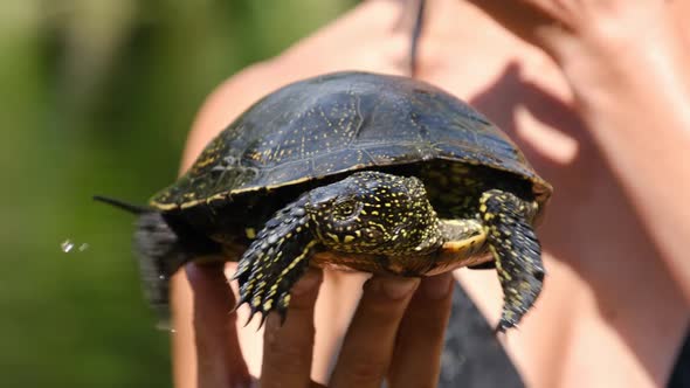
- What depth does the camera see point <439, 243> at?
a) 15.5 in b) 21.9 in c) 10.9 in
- a) 15.5 in
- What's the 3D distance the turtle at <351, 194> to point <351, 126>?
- 1.2 in.
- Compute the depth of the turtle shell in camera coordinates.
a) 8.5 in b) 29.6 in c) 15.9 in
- c) 15.9 in
